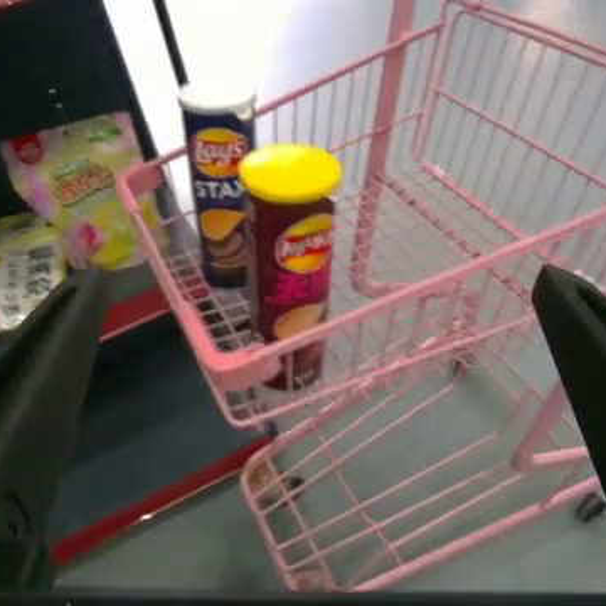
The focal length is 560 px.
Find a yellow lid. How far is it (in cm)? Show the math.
Location: (290, 174)
Opposite edges: (239, 173), (340, 173)
Size in the image = 340 − 239 = 101 px
Actual size ≈ 6.6 cm
Distance from the camera = focal length × actual size / size in the image = 560 × 6.6 / 101 = 36.6 cm
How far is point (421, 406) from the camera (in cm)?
113.3
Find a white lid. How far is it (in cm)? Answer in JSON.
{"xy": [204, 98], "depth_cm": 47.8}
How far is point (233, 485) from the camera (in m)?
1.082
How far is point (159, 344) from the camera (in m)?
1.191
